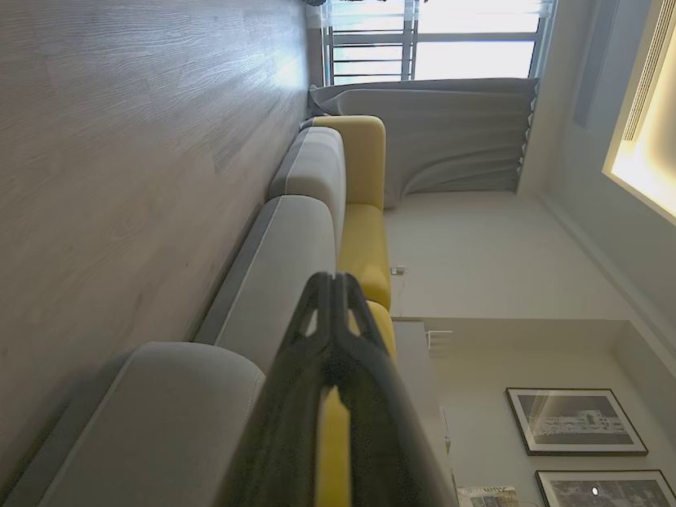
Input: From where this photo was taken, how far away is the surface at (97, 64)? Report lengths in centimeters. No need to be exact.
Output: 73cm
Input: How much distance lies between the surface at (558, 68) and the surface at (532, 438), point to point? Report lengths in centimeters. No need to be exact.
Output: 313cm
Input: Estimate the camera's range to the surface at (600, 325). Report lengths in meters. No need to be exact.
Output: 2.51m
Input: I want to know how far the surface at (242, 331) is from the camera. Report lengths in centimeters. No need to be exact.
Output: 108cm
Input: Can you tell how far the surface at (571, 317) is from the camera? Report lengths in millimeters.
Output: 2471mm
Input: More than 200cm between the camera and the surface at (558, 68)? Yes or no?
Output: yes
